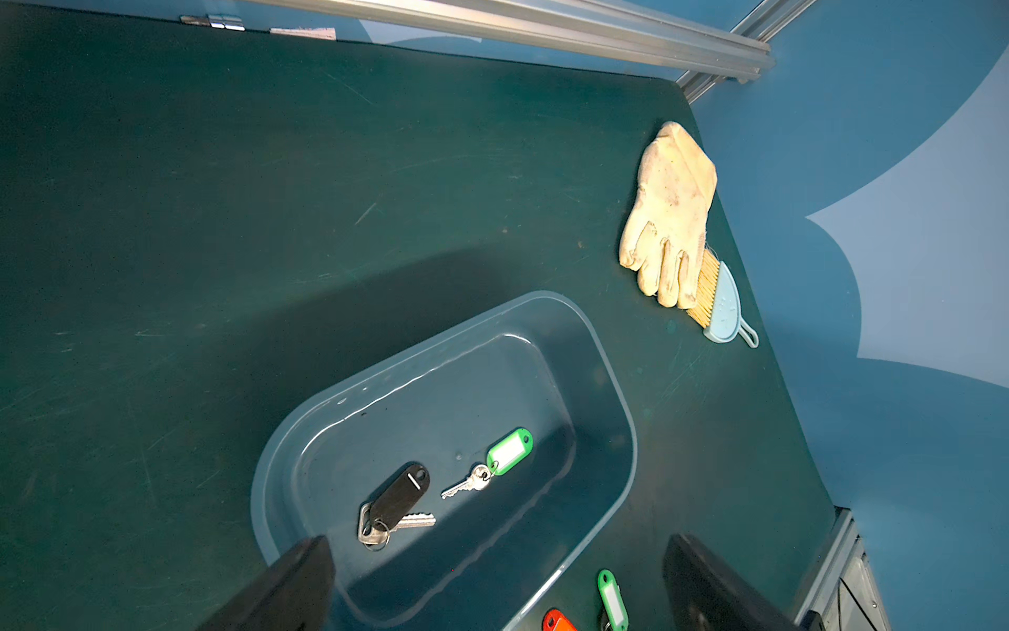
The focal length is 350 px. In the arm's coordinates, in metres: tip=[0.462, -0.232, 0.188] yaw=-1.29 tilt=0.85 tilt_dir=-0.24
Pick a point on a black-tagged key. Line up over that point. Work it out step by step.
Black-tagged key: pixel (408, 487)
Going straight down, the gripper lands at: (375, 467)
Gap right in the image ~ 0.022 m
Gap up in the image ~ -0.014 m
Image right, in the arm's axes = (cos(yaw), sin(yaw)) = (cos(-1.29), sin(-1.29)) = (0.277, -0.961)
Image up, in the arm's axes = (-sin(yaw), cos(yaw)) = (0.961, 0.277)
Move = gap right * image right + gap up * image up = 0.022 * (0.277, -0.961) + (-0.014) * (0.961, 0.277) = (-0.007, -0.025) m
Goal = tip + move = (0.462, -0.232) + (-0.007, -0.025) = (0.455, -0.257) m
Distance to move = sqrt((-0.007)**2 + (-0.025)**2) = 0.026 m
Already lined up (within 0.02 m)? 0.026 >= 0.02, so no
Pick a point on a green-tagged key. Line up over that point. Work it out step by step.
Green-tagged key: pixel (513, 448)
Going straight down, the gripper lands at: (375, 467)
Gap right in the image ~ 0.109 m
Gap up in the image ~ 0.008 m
Image right, in the arm's axes = (cos(yaw), sin(yaw)) = (cos(-1.29), sin(-1.29)) = (0.277, -0.961)
Image up, in the arm's axes = (-sin(yaw), cos(yaw)) = (0.961, 0.277)
Move = gap right * image right + gap up * image up = 0.109 * (0.277, -0.961) + 0.008 * (0.961, 0.277) = (0.038, -0.103) m
Goal = tip + move = (0.462, -0.232) + (0.038, -0.103) = (0.500, -0.335) m
Distance to move = sqrt(0.038**2 + (-0.103)**2) = 0.110 m
Already lined up (within 0.02 m)? 0.110 >= 0.02, so no
